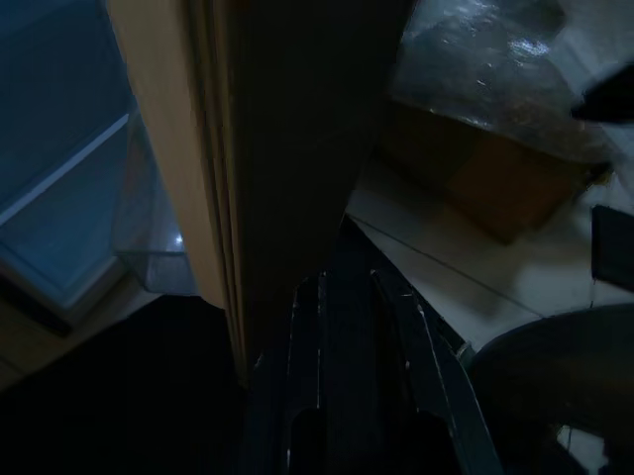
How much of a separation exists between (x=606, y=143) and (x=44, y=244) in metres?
0.780

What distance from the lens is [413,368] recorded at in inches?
2.57

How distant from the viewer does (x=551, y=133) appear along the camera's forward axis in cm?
57.9

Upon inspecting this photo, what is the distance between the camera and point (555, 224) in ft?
2.956

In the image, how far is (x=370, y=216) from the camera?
839 mm

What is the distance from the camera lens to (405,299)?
0.079m

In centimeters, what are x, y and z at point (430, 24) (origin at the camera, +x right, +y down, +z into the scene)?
(16.6, -30.8, 56.6)

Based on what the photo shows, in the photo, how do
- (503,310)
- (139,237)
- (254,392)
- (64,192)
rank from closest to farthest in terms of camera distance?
(254,392) < (139,237) < (64,192) < (503,310)

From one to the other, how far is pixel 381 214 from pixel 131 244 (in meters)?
0.586

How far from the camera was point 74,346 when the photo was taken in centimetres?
62.5

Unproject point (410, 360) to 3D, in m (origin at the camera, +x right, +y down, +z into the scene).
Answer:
(0.016, 0.021, 0.066)

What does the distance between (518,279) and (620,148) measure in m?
0.350

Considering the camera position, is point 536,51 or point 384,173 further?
point 384,173

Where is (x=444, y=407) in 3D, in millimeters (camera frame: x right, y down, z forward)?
(20, 27, 62)

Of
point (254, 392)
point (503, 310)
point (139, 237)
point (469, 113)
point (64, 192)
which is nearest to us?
point (254, 392)

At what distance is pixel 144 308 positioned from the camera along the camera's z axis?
0.670 m

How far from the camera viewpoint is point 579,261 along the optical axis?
864 mm

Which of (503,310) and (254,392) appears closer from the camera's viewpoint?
(254,392)

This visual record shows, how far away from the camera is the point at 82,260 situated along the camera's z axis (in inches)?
23.39

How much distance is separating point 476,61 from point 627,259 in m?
0.629

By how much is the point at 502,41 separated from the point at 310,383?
630 mm

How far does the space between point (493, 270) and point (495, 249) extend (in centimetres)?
5.2
